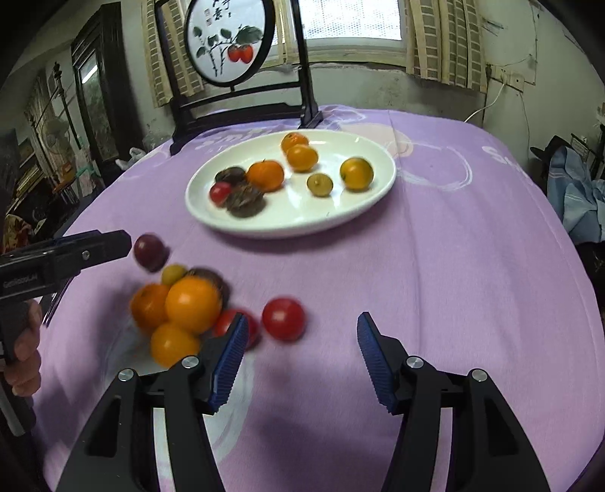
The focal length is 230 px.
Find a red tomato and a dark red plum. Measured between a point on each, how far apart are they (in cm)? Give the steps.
Red tomato: pixel (283, 318), depth ~ 13.9 cm
Dark red plum: pixel (149, 252), depth ~ 20.0 cm
Offset across the image ~ 15.1 cm
Depth offset = 20.0 - 13.9 = 6.1 cm
Total distance = sqrt(offset across the image**2 + depth offset**2) = sqrt(15.1**2 + 6.1**2) = 16.3 cm
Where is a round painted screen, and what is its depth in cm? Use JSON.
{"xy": [241, 109], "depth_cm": 43.9}
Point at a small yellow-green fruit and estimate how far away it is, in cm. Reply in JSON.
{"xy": [319, 184], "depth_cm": 23.9}
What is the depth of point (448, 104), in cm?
70.5
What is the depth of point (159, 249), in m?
0.211
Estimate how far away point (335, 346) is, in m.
0.149
